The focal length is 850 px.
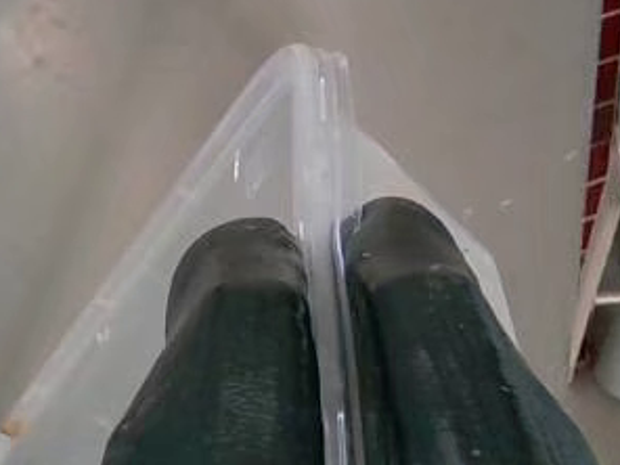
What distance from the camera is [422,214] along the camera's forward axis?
0.093 metres

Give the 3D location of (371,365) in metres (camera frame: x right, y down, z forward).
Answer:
(0.005, 0.011, 0.071)

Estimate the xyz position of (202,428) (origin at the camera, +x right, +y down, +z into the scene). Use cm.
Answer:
(-0.8, 1.4, 6.1)

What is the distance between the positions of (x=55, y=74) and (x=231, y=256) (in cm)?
12.6

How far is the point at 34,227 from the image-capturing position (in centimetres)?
20.4

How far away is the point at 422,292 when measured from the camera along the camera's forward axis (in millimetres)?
74

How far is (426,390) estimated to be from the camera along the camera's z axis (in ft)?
0.213

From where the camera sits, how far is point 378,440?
0.219 ft

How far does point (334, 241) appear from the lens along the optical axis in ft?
0.301

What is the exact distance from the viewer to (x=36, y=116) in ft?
0.633

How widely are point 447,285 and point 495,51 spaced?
6.82 inches

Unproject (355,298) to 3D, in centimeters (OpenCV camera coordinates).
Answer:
(0.4, 0.6, 7.9)

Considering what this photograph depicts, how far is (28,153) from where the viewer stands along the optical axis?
0.196 m

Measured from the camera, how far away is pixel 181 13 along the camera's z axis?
19.2 centimetres

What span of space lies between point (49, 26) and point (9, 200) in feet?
0.144
